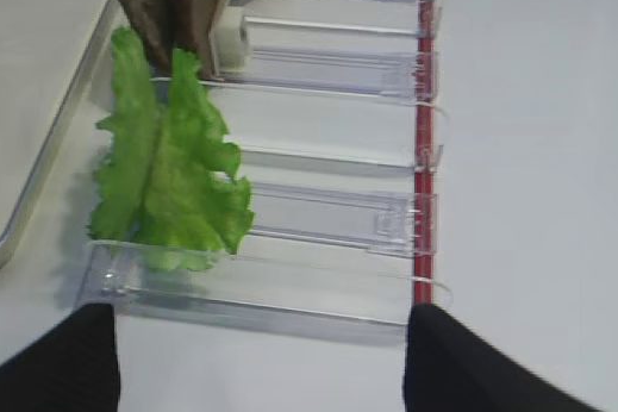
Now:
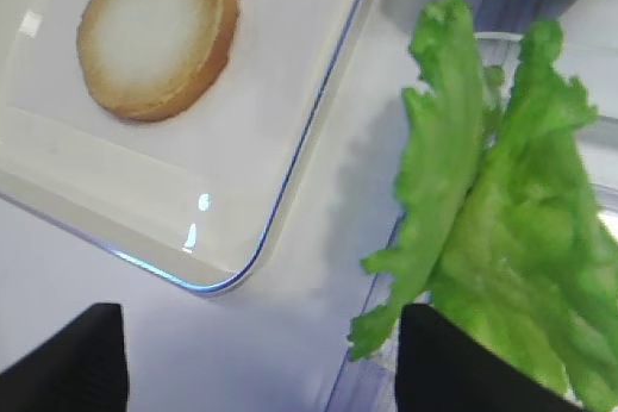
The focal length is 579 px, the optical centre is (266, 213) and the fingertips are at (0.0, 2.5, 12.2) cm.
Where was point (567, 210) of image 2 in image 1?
[197, 111]
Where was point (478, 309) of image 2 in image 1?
[169, 231]
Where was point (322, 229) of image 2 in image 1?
[58, 230]
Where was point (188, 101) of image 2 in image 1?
out of view
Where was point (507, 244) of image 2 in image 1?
[176, 155]
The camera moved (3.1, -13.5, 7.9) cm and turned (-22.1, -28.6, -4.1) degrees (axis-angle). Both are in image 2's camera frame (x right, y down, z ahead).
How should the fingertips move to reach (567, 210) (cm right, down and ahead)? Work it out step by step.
In image 1: (197, 111)
Lens distortion: small
Corrected for the turn = (197, 111) rotated by (22.1, 28.6, 4.1) degrees = (536, -169)
Parallax in y = -169 - 210 = -379 px
Pixels from centre = -169 - 213 = -382 px
Depth = (focal length × move down - pixels from centre × move ahead) / parallax = (579 × (-13.5) - (-382) × 7.9) / (-379) = (-7816.5 - (-3017.8)) / (-379) = -4798.7 / (-379) = 12.7 cm
Right of the camera = (x - centre x) × depth / focal length = (567 - 266) × 12.7 / 579 = 6.6 cm
Down from the camera = (y - centre y) × depth / focal length = (210 - 213) × 12.7 / 579 = -0.1 cm
Offset = (right, down, depth) - fingertips = (6.6, -0.1, 12.7) - (0.0, 2.5, 12.2) = (6.6, -2.6, 0.5) cm
Is that point where the fingertips would close? no
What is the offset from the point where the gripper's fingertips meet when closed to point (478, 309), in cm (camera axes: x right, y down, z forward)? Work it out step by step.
In image 1: (169, 231)
Lens distortion: small
Corrected for the turn = (169, 231) rotated by (22.1, 28.6, 4.1) degrees = (482, -8)
Parallax in y = -8 - 309 = -317 px
Pixels from centre = -8 - 213 = -221 px
Depth = (focal length × move down - pixels from centre × move ahead) / parallax = (579 × (-13.5) - (-221) × 7.9) / (-317) = (-7816.5 - (-1745.9)) / (-317) = -6070.6 / (-317) = 19.2 cm
Right of the camera = (x - centre x) × depth / focal length = (478 - 266) × 19.2 / 579 = 7.0 cm
Down from the camera = (y - centre y) × depth / focal length = (309 - 213) × 19.2 / 579 = 3.2 cm
Offset = (right, down, depth) - fingertips = (7.0, 3.2, 19.2) - (0.0, 2.5, 12.2) = (7.0, 0.7, 7.0) cm
Is that point where the fingertips would close? no
